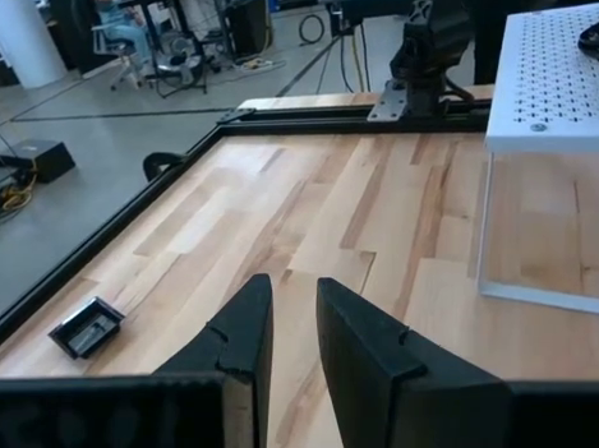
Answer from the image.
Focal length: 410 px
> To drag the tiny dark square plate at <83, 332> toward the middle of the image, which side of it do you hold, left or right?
right
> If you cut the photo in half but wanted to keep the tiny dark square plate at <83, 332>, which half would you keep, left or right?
left
